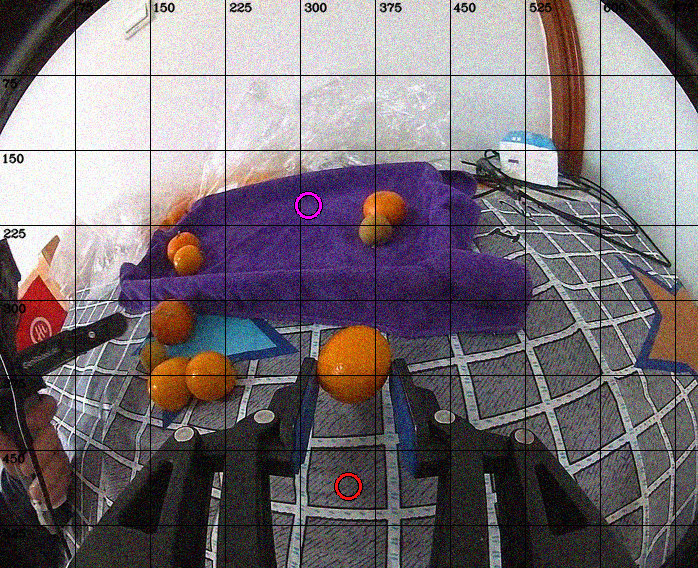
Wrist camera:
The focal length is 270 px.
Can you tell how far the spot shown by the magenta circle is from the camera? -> 315 mm
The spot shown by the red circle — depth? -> 101 mm
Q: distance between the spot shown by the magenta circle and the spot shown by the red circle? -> 298 mm
